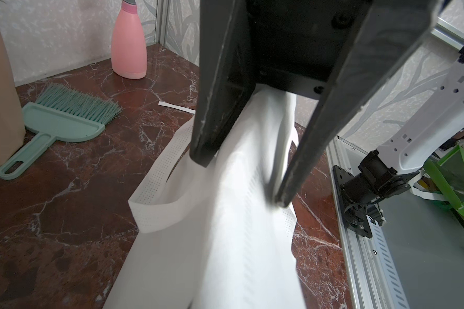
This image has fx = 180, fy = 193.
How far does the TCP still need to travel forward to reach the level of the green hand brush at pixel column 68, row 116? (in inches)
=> 9.7in
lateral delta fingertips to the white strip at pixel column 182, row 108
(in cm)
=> 11.5cm to the left
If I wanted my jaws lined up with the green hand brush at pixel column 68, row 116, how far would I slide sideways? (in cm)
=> 28.2cm to the left
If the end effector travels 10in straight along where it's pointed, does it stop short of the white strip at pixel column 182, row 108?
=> yes
